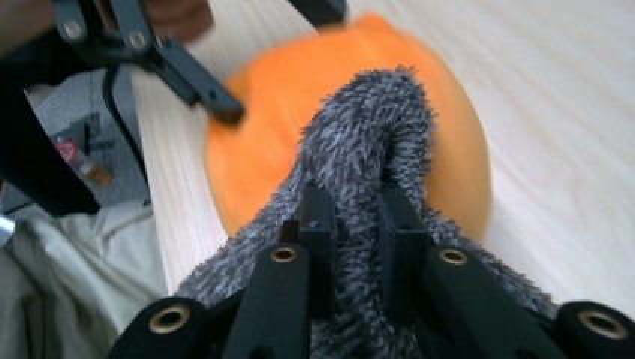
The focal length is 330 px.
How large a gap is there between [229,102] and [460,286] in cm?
10.7

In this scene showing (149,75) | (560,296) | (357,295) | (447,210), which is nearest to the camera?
(357,295)

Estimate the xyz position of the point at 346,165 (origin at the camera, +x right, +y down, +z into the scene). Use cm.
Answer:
(0.8, -0.4, 9.0)

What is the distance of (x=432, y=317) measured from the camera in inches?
2.55

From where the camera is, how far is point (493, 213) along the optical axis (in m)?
0.190

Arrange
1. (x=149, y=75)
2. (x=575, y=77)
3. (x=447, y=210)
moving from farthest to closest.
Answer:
(x=149, y=75) > (x=575, y=77) > (x=447, y=210)

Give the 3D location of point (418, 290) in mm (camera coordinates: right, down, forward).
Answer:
(22, 25, 72)

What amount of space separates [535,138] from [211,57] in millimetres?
276

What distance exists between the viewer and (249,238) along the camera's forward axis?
0.090m

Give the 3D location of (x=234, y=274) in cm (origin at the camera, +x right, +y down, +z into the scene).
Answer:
(-2.2, 2.6, 8.7)

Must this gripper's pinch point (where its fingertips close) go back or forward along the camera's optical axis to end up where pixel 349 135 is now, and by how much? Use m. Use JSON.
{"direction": "back", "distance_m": 0.021}

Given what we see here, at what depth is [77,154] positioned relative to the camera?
103.1 cm

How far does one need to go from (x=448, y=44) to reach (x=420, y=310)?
0.847ft

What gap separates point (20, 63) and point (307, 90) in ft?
1.146

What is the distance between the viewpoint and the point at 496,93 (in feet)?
0.769

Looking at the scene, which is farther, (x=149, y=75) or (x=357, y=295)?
(x=149, y=75)

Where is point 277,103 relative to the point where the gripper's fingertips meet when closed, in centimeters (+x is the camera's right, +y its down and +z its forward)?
(-2.3, -3.4, 0.8)

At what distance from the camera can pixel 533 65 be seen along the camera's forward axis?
0.798 ft

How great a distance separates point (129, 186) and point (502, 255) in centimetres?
119.0

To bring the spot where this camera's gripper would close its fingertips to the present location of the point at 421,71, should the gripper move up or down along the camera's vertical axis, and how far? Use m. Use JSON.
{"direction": "up", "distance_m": 0.045}

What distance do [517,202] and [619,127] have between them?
0.290 feet

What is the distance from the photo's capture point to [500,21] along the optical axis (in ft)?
0.897

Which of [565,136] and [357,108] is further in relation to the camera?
[565,136]

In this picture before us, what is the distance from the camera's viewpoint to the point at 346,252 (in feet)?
0.274

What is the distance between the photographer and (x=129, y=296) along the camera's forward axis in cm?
29.1

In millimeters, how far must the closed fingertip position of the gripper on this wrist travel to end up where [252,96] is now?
55

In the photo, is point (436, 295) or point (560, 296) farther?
point (560, 296)
